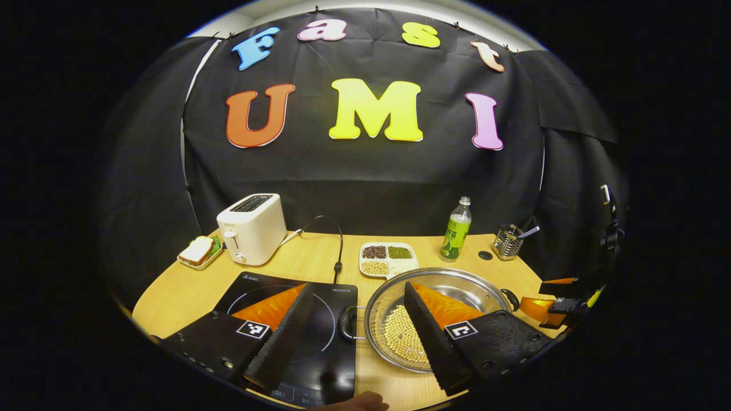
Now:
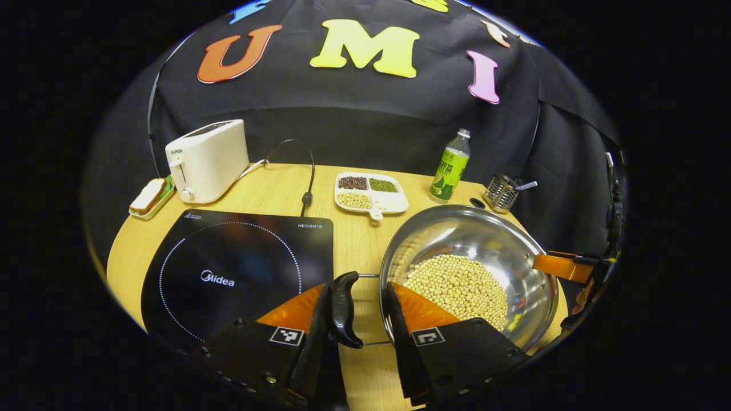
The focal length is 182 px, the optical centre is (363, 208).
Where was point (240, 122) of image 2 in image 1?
[277, 197]
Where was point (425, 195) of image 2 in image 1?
[436, 256]
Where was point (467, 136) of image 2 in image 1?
[467, 203]
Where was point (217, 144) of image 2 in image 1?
[263, 221]
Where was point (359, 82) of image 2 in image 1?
[374, 151]
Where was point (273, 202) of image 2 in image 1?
[311, 269]
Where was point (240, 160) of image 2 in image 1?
[280, 229]
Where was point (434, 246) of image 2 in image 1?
hidden
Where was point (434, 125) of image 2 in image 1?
[444, 185]
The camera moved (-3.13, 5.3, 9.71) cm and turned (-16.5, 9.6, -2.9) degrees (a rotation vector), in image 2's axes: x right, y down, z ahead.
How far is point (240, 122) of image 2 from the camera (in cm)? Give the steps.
Same point in image 1: (277, 197)
Lens distortion: too large to triangulate
Depth ~ 32.3 cm
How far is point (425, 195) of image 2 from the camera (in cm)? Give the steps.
Same point in image 1: (436, 256)
Lens distortion: too large to triangulate
Depth ~ 41.0 cm
